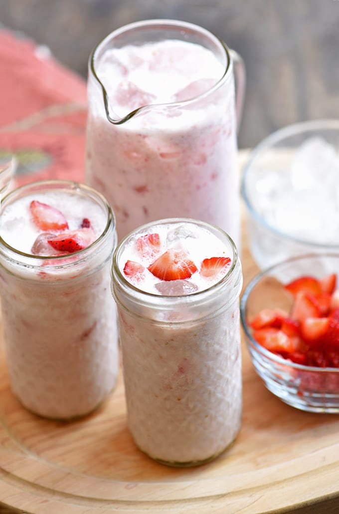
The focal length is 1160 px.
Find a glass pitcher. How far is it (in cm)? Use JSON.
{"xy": [166, 131], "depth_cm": 67.8}
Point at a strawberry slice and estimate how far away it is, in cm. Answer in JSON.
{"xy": [173, 266], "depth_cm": 62.8}
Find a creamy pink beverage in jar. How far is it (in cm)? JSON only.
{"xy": [180, 340], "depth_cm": 63.0}
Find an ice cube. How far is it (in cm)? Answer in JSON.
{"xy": [176, 288], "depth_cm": 62.4}
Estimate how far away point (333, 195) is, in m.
0.862
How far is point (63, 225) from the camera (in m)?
0.679
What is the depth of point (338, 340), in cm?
71.3
